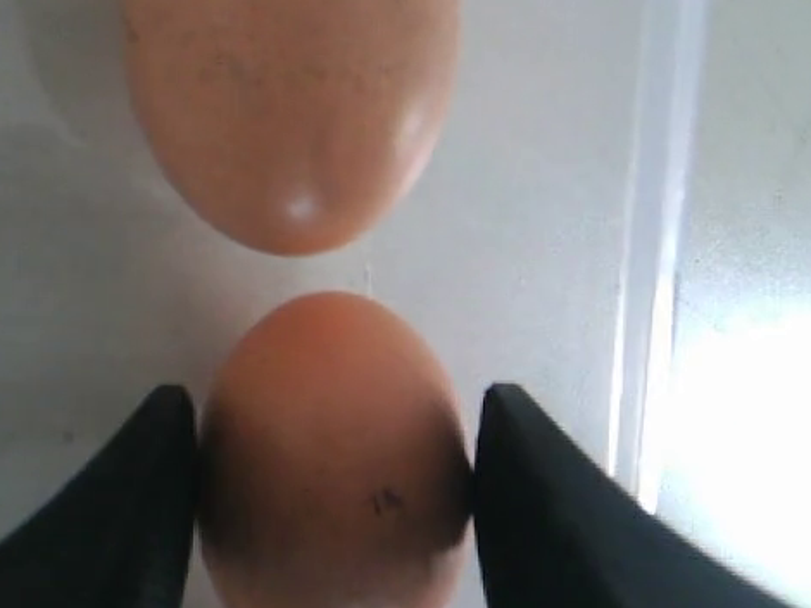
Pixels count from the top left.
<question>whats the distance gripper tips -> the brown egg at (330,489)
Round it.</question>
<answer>The fingertips are 2 centimetres from the brown egg at (330,489).</answer>
